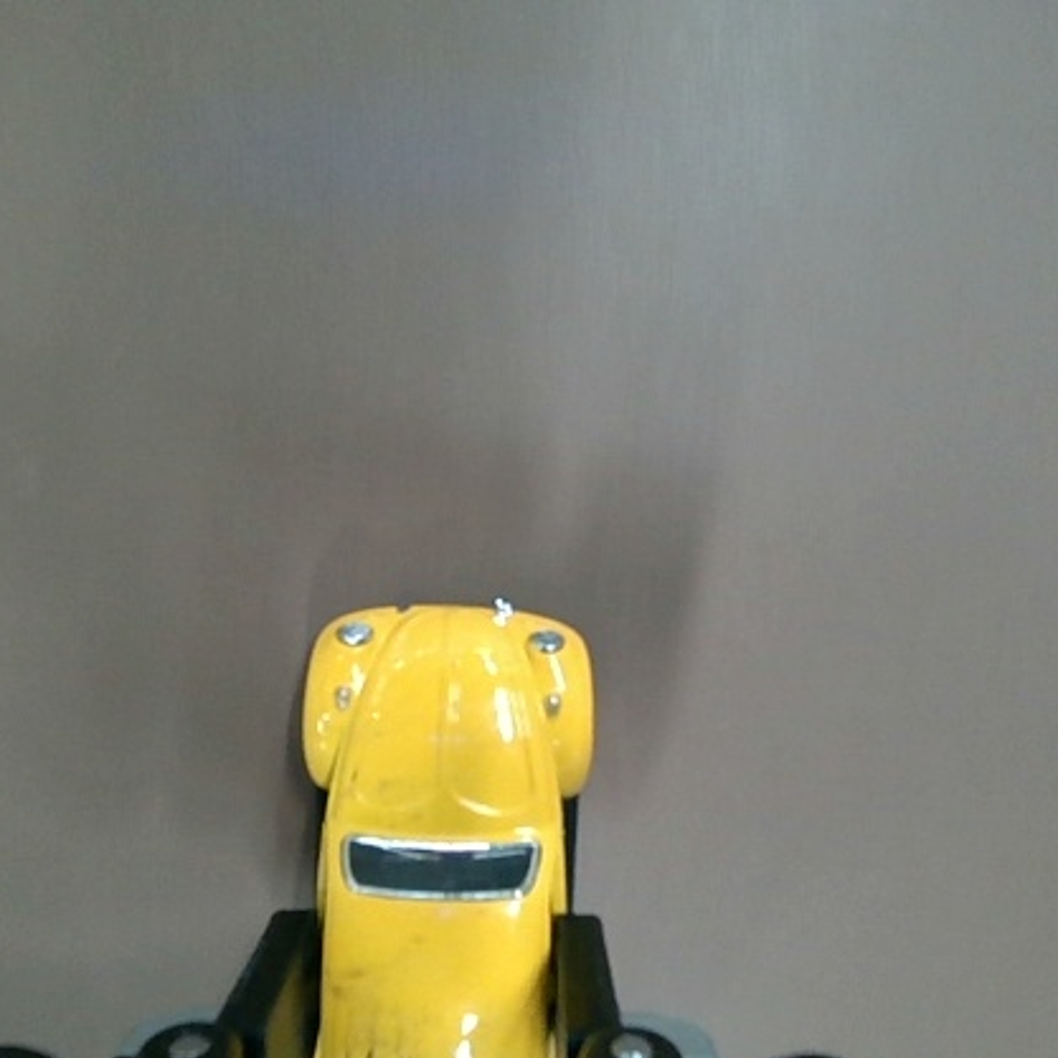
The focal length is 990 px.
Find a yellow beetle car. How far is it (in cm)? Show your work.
Pixel: (440, 876)
Opposite edges: (320, 909), (564, 909)
Size in the image = 564 - 320 = 244 px
Physical size ≈ 3.6 cm
Distance from the camera = focal length · physical size / size in the image = 990 · 3.6 / 244 = 14.6 cm
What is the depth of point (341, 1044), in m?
0.141
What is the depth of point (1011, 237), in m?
0.176
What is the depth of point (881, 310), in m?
0.175
